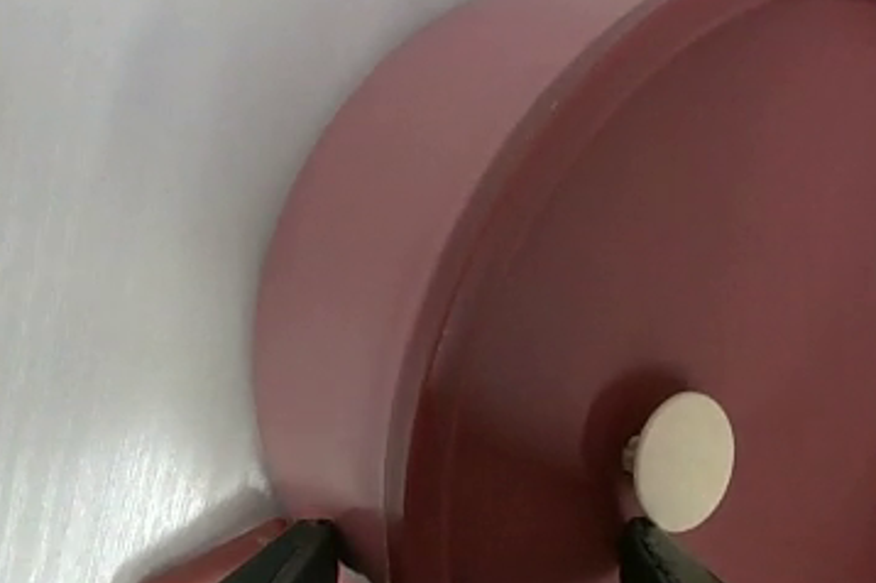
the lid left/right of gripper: Right.
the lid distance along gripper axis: 0.037 metres.
